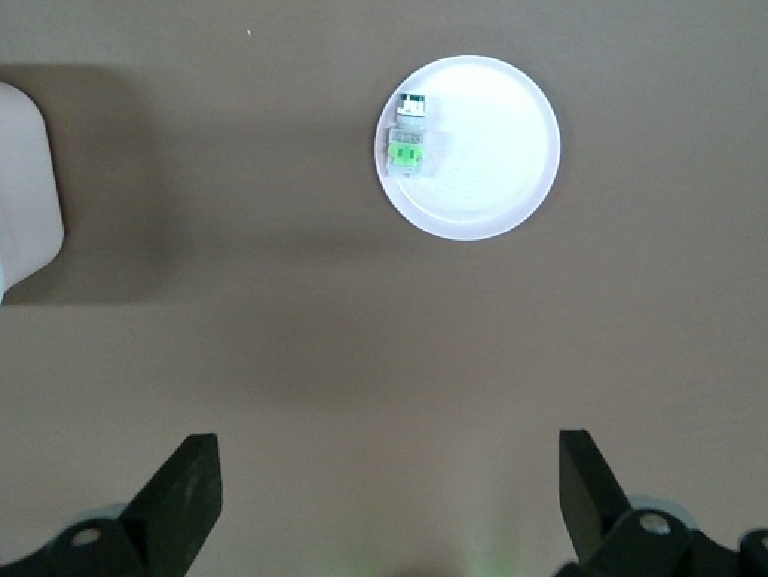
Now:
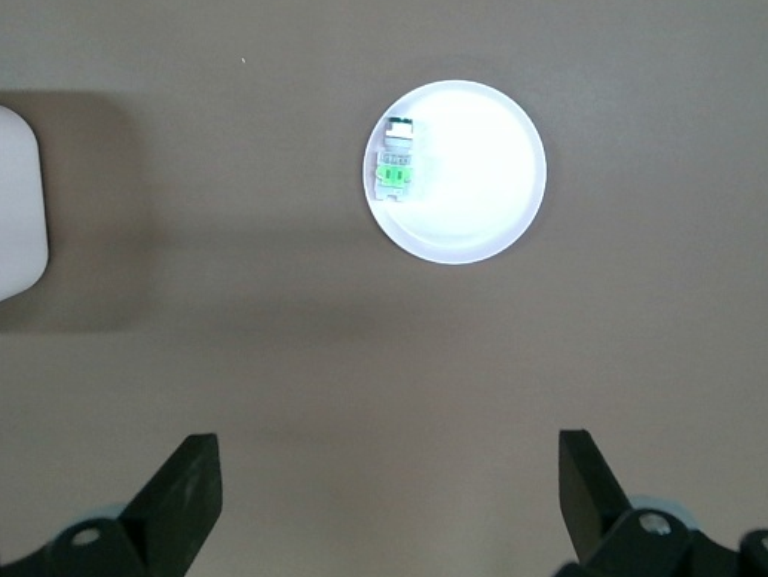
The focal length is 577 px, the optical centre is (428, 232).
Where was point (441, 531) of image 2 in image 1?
[450, 484]
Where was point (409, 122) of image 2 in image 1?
[421, 99]
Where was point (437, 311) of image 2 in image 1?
[448, 284]
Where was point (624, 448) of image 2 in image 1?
[625, 411]
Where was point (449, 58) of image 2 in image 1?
[462, 30]
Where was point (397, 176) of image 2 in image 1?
[409, 155]
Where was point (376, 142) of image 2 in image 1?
[388, 118]
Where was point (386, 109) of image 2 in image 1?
[399, 84]
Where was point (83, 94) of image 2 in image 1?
[86, 67]
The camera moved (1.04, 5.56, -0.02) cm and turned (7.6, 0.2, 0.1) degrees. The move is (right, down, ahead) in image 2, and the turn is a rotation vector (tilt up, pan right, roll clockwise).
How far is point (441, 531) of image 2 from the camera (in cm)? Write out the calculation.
In image 1: (450, 484)
Lens distortion: small
Without the rotation = (450, 484) rotated by (-7.6, -0.2, -0.1) degrees = (450, 581)
Parallax in y = 581 - 531 = 50 px
Pixels from centre = 581 - 232 = 349 px
Depth = (focal length · move down - pixels from centre · move ahead) / parallax = (577 · 5.56 - 349 · (-0.02)) / 50 = (3208.12 - (-6.98)) / 50 = 3215.1 / 50 = 64.3 cm
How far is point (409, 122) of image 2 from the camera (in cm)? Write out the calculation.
In image 1: (421, 99)
Lens distortion: small
Without the rotation = (421, 99) rotated by (-7.6, -0.2, -0.1) degrees = (419, 178)
Parallax in y = 178 - 122 = 56 px
Pixels from centre = 178 - 232 = -54 px
Depth = (focal length · move down - pixels from centre · move ahead) / parallax = (577 · 5.56 - (-54) · (-0.02)) / 56 = (3208.12 - 1.08) / 56 = 3207.04 / 56 = 57.3 cm
